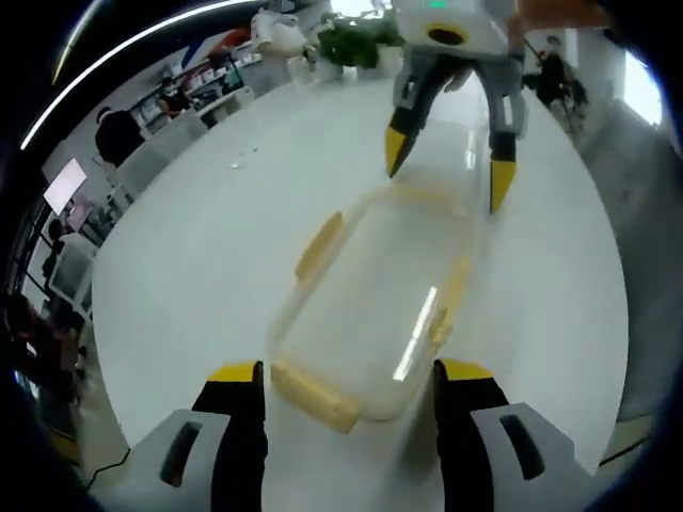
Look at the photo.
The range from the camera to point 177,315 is 18.9 cm.
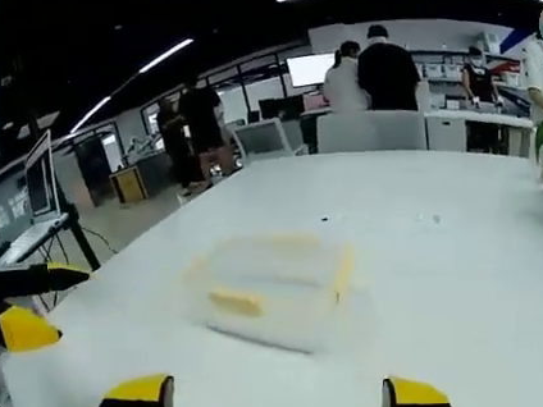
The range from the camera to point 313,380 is 20.5 cm.
